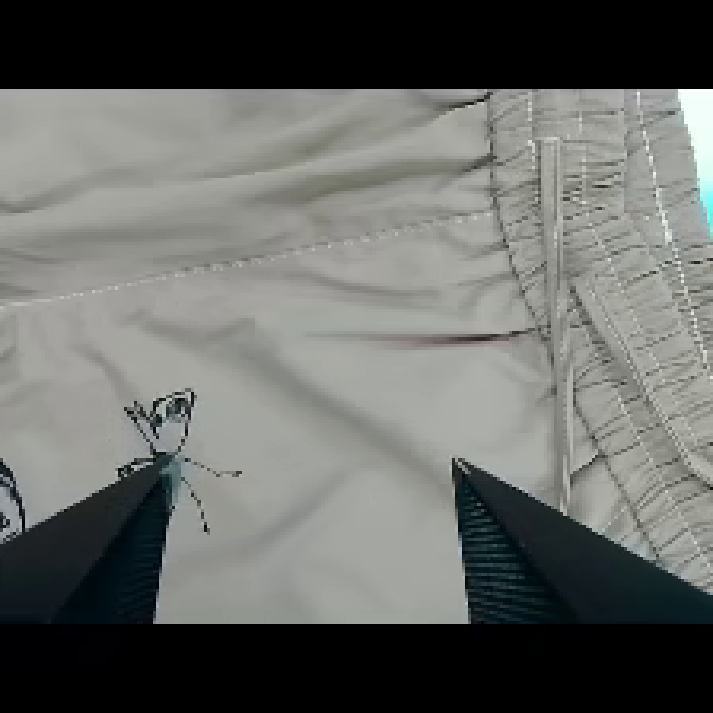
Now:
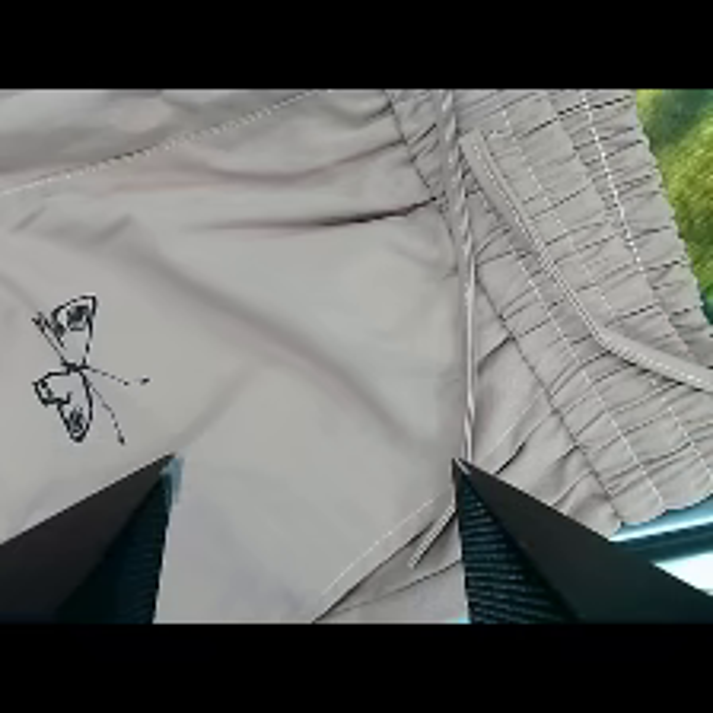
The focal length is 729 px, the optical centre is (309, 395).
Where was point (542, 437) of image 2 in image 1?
hidden
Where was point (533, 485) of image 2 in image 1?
hidden
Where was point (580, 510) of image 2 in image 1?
hidden
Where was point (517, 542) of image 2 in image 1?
on the gripper
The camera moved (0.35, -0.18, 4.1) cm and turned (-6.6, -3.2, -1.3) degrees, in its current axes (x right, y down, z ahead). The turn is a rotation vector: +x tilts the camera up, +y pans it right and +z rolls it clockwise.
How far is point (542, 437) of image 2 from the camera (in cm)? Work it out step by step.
Match in image 1: hidden, so can't triangulate
Depth ≈ 30.1 cm
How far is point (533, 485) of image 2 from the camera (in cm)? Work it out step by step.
Match in image 1: hidden, so can't triangulate
Depth ≈ 30.4 cm
